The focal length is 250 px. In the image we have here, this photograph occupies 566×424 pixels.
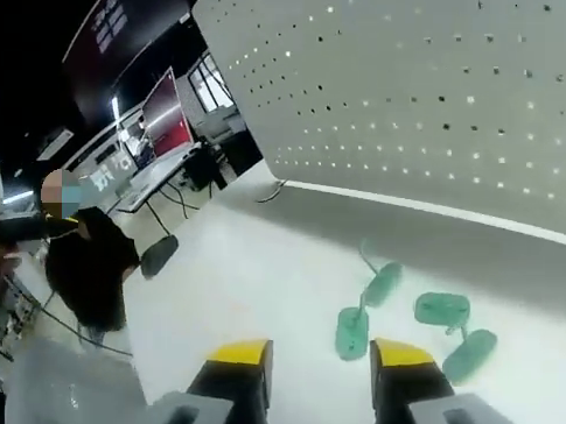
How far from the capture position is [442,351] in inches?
4.94

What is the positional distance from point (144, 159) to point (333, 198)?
4.801 meters

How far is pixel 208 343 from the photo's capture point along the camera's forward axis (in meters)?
0.232

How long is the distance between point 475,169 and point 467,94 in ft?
0.229

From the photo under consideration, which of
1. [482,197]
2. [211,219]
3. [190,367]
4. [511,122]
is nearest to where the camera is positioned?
[511,122]

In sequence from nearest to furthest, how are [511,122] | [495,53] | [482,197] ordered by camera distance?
[495,53], [511,122], [482,197]

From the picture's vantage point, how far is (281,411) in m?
0.143

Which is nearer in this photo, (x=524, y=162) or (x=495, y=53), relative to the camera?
(x=495, y=53)

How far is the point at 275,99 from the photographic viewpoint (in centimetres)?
30.9

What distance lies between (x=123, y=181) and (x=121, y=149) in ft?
2.300

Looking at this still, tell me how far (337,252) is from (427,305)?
0.117 meters

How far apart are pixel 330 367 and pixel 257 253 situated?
0.616ft

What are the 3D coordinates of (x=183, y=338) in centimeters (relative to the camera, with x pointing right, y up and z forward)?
(-12.5, -14.8, 25.2)

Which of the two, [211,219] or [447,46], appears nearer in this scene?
[447,46]

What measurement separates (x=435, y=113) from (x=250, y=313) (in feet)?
0.859

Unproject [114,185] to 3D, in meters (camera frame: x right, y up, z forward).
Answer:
(-3.775, 0.628, 4.552)

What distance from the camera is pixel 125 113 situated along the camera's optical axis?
433.1 centimetres

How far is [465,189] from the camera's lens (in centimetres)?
18.7

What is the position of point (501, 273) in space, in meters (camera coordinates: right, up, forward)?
(0.179, -0.049, 0.140)

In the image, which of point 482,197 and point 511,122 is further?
point 482,197

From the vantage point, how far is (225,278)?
307mm

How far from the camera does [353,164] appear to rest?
28.9 centimetres

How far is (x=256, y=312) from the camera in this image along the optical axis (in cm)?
24.0
